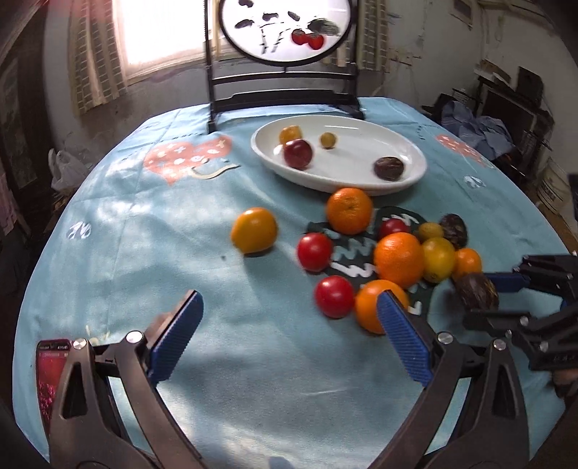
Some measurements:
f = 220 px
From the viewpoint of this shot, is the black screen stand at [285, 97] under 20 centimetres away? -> no
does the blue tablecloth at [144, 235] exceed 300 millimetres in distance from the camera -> no
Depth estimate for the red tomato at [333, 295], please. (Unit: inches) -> 5.7 inches
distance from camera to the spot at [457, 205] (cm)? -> 25.1 centimetres
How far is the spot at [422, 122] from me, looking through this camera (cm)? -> 47.2 centimetres
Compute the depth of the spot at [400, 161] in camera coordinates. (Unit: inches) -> 10.3 inches
